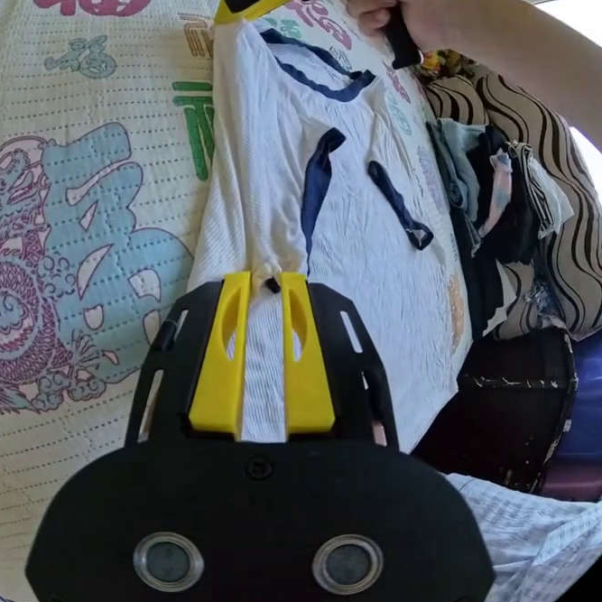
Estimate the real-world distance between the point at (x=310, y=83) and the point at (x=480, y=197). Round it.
From the point at (x=310, y=83) to the point at (x=480, y=197) it is 26 inches.
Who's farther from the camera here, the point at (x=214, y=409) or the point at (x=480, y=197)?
Measured from the camera, the farther of the point at (x=214, y=409) and the point at (x=480, y=197) is the point at (x=480, y=197).
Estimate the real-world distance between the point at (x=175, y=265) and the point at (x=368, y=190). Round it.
Between the point at (x=175, y=265) and the point at (x=368, y=190), the distance is 10 inches.
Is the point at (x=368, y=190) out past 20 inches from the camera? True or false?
false
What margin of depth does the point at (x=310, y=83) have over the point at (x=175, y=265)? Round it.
The difference in camera distance, the point at (x=310, y=83) minus the point at (x=175, y=265), is 3 inches.
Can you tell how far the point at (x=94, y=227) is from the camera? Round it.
The distance from the camera to the point at (x=94, y=227) is 5 inches.
